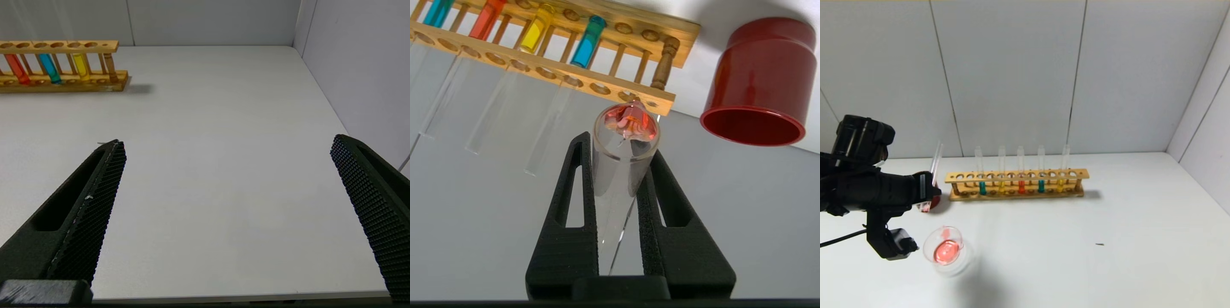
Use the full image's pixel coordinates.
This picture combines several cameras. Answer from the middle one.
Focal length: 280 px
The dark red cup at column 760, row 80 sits 0.21 m from the camera.
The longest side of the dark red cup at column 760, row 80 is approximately 0.11 m.
